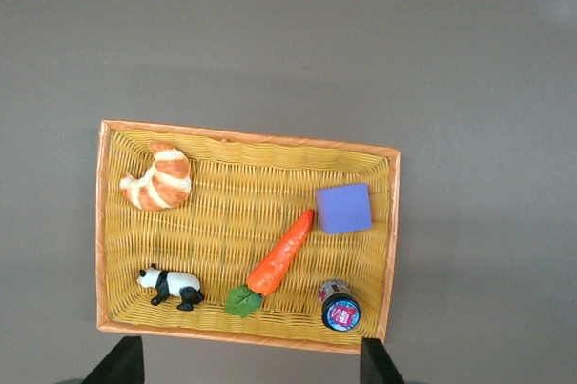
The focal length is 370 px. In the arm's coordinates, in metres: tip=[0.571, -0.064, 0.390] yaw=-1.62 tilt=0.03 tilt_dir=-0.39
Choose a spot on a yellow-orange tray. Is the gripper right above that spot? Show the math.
Yellow-orange tray: pixel (252, 336)
Going straight down, the gripper lands at: (265, 246)
Error right in the picture ≈ -0.020 m
Error up in the picture ≈ -0.115 m
Picture right, in the arm's axes = (cos(yaw), sin(yaw)) = (cos(-1.62), sin(-1.62)) = (-0.049, -0.999)
Picture up, in the arm's axes = (-sin(yaw), cos(yaw)) = (0.999, -0.049)
Move = error right * picture right + error up * picture up = -0.020 * (-0.049, -0.999) + (-0.115) * (0.999, -0.049) = (-0.114, 0.026) m
New position = tip + move = (0.571, -0.064) + (-0.114, 0.026) = (0.457, -0.038) m
Distance to move = sqrt((-0.114)^2 + 0.026^2) = 0.117 m
Lined up (within 0.02 m)? 0.117 >= 0.02, so no
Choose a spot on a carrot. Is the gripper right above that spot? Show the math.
Carrot: pixel (279, 261)
Going straight down, the gripper lands at: (265, 246)
Error right in the picture ≈ 0.020 m
Error up in the picture ≈ -0.016 m
Picture right, in the arm's axes = (cos(yaw), sin(yaw)) = (cos(-1.62), sin(-1.62)) = (-0.049, -0.999)
Picture up, in the arm's axes = (-sin(yaw), cos(yaw)) = (0.999, -0.049)
Move = error right * picture right + error up * picture up = 0.020 * (-0.049, -0.999) + (-0.016) * (0.999, -0.049) = (-0.017, -0.019) m
New position = tip + move = (0.571, -0.064) + (-0.017, -0.019) = (0.554, -0.083) m
Distance to move = sqrt((-0.017)^2 + (-0.019)^2) = 0.025 m
Lined up (within 0.02 m)? 0.025 >= 0.02, so no
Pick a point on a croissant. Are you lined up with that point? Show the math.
Croissant: pixel (159, 177)
Going straight down, the gripper lands at: (265, 246)
Error right in the picture ≈ -0.138 m
Error up in the picture ≈ 0.103 m
Picture right, in the arm's axes = (cos(yaw), sin(yaw)) = (cos(-1.62), sin(-1.62)) = (-0.049, -0.999)
Picture up, in the arm's axes = (-sin(yaw), cos(yaw)) = (0.999, -0.049)
Move = error right * picture right + error up * picture up = -0.138 * (-0.049, -0.999) + 0.103 * (0.999, -0.049) = (0.110, 0.133) m
New position = tip + move = (0.571, -0.064) + (0.110, 0.133) = (0.681, 0.069) m
Distance to move = sqrt(0.110^2 + 0.133^2) = 0.173 m
Lined up (within 0.02 m)? 0.173 >= 0.02, so no
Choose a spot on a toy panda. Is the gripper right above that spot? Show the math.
Toy panda: pixel (170, 287)
Going straight down, the gripper lands at: (265, 246)
Error right in the picture ≈ -0.137 m
Error up in the picture ≈ -0.051 m
Picture right, in the arm's axes = (cos(yaw), sin(yaw)) = (cos(-1.62), sin(-1.62)) = (-0.049, -0.999)
Picture up, in the arm's axes = (-sin(yaw), cos(yaw)) = (0.999, -0.049)
Move = error right * picture right + error up * picture up = -0.137 * (-0.049, -0.999) + (-0.051) * (0.999, -0.049) = (-0.044, 0.139) m
New position = tip + move = (0.571, -0.064) + (-0.044, 0.139) = (0.527, 0.075) m
Distance to move = sqrt((-0.044)^2 + 0.139^2) = 0.146 m
Lined up (within 0.02 m)? 0.146 >= 0.02, so no
